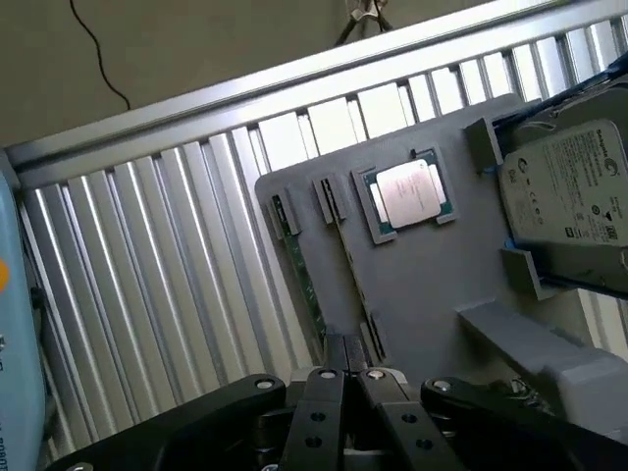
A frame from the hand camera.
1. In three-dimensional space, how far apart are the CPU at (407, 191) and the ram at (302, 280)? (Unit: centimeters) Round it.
10 cm
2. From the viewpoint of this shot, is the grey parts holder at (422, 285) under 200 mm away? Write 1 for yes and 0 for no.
0
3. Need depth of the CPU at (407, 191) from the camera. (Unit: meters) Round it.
0.28 m
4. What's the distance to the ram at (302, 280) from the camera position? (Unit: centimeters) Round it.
28 cm
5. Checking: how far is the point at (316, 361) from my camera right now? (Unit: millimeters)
306 mm
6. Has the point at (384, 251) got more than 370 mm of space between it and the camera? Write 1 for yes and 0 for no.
0
